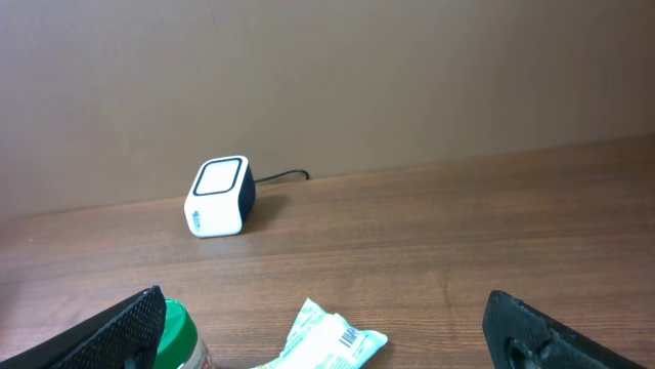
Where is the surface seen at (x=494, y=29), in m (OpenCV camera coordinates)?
(0.261, -0.236, 0.505)

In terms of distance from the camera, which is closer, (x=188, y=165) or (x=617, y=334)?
(x=617, y=334)

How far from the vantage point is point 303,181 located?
64.7 cm

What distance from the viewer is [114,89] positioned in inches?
23.98

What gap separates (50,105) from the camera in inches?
24.99

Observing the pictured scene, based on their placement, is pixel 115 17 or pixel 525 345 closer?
pixel 525 345

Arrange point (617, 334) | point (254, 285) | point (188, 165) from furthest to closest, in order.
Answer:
1. point (188, 165)
2. point (254, 285)
3. point (617, 334)

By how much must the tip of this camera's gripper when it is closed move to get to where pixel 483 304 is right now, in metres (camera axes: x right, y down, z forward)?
(0.149, 0.079, 0.215)

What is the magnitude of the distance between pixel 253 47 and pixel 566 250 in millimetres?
521

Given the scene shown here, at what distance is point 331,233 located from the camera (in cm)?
47.0

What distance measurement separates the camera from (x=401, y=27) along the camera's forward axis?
0.517 meters

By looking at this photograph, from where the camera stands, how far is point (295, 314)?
1.132 feet

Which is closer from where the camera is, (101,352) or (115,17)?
(101,352)

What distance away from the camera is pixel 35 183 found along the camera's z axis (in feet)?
2.375

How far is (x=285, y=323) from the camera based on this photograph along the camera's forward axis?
336 mm

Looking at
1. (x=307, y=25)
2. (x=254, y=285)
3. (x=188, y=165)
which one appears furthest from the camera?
(x=188, y=165)

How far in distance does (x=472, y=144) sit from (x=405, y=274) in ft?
1.083

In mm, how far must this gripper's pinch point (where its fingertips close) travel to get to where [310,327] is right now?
208

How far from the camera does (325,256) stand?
16.66 inches

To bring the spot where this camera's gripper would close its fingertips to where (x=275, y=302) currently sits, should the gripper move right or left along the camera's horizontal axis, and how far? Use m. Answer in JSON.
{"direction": "left", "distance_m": 0.054}

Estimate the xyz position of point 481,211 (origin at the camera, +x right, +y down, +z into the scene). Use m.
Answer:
(0.211, 0.038, 0.444)

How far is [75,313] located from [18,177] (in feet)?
1.641

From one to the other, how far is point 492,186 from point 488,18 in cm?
25.3

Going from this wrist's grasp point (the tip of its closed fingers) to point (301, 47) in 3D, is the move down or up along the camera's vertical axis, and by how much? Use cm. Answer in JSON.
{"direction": "up", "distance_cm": 25.8}

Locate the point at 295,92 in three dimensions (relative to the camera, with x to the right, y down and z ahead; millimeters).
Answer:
(-51, -158, 581)

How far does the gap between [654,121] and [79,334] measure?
77.0cm

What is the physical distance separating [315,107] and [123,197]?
18.51 inches
